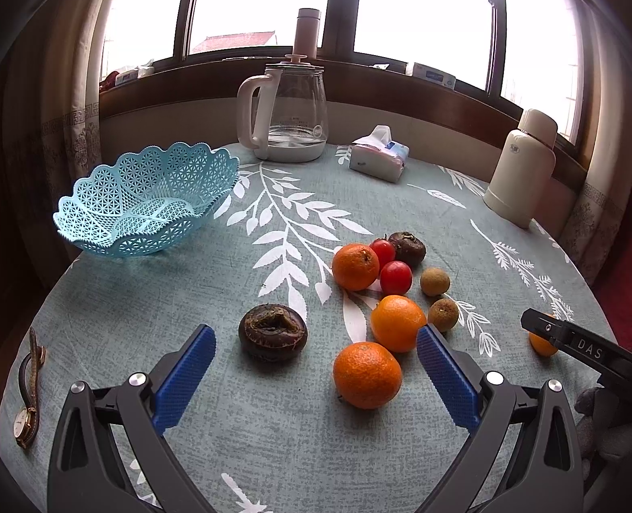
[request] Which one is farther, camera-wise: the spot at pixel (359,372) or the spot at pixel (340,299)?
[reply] The spot at pixel (340,299) is further away.
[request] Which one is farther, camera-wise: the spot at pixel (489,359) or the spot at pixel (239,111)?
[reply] The spot at pixel (239,111) is further away.
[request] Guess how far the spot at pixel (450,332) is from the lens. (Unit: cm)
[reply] I'd estimate 17.9 cm.
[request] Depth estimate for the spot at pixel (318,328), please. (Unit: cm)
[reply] It's roughly 17.4 cm from the lens.
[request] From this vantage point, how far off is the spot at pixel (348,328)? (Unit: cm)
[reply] 17.6 cm or so.
